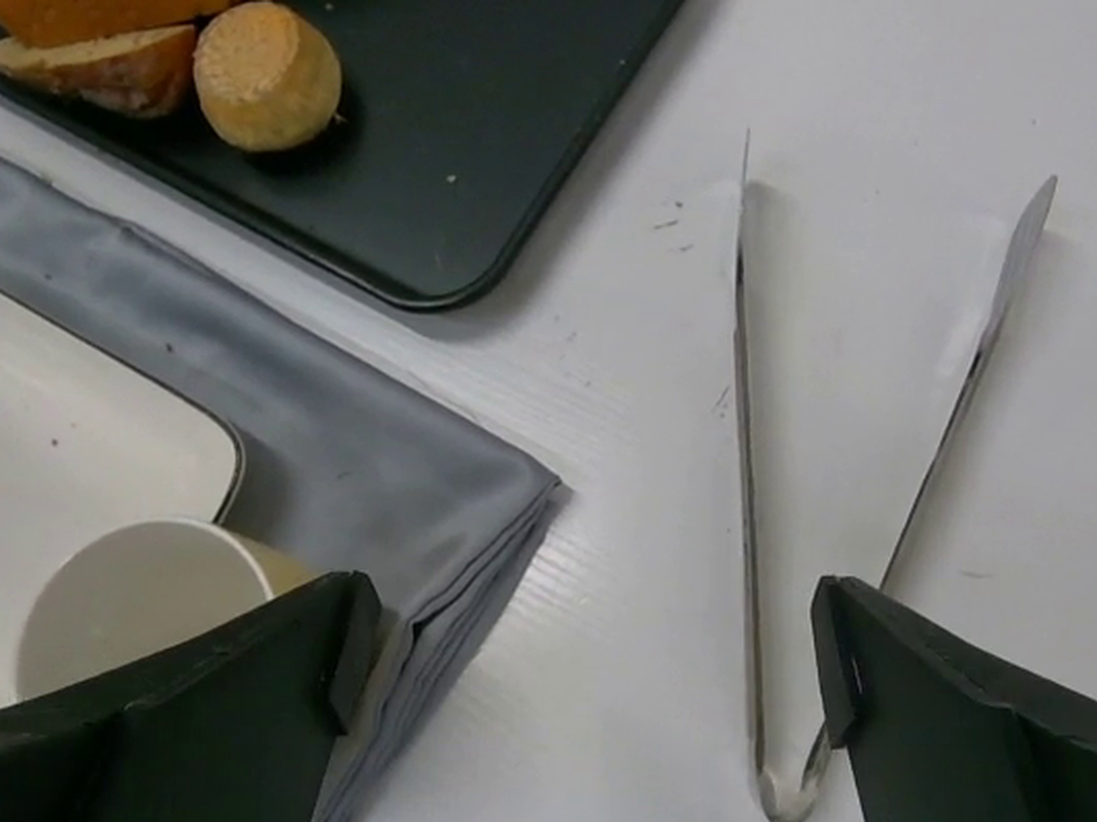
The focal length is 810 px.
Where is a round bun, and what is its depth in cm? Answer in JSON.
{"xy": [265, 71], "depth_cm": 34.9}
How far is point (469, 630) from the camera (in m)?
0.320
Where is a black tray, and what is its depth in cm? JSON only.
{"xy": [476, 102], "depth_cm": 38.1}
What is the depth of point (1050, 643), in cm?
30.9
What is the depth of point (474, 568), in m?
0.313
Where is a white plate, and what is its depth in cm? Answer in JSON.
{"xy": [69, 449], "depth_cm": 34.3}
